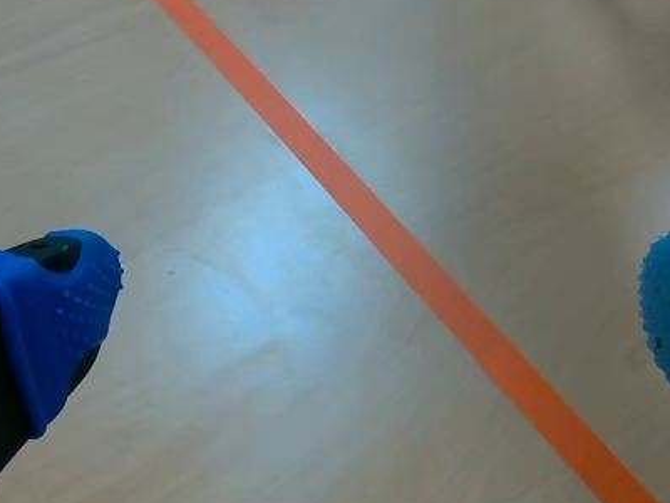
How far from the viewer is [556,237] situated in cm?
33.9

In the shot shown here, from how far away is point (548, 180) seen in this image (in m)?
0.357

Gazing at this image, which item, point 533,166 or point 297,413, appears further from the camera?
point 533,166

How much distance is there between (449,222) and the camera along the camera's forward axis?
1.107 feet

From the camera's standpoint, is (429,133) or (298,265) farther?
(429,133)

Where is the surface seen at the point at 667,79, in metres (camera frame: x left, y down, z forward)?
(-0.206, -0.107, 0.404)

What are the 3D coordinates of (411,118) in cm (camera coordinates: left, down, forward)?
(-4.3, -7.5, 37.0)

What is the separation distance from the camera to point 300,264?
31.8 centimetres

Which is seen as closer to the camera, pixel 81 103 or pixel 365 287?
pixel 365 287

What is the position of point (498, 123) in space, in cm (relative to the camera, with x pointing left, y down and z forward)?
(-9.3, -7.3, 37.4)

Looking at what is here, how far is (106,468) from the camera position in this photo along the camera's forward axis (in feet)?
0.868

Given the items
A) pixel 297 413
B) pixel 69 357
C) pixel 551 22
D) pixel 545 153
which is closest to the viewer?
pixel 69 357

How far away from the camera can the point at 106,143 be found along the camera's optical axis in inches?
13.50

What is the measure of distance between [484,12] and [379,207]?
6.77 inches

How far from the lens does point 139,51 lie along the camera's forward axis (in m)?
0.377

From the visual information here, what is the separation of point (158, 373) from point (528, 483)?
0.163 meters

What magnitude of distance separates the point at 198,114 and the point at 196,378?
0.487 ft

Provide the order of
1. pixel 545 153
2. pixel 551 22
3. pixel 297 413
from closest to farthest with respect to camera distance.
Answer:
1. pixel 297 413
2. pixel 545 153
3. pixel 551 22

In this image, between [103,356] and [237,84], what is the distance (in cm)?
17.0

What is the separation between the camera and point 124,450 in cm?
26.9

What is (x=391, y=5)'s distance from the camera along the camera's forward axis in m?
0.415

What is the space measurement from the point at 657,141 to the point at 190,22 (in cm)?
28.4

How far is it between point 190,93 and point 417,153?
13.1 cm
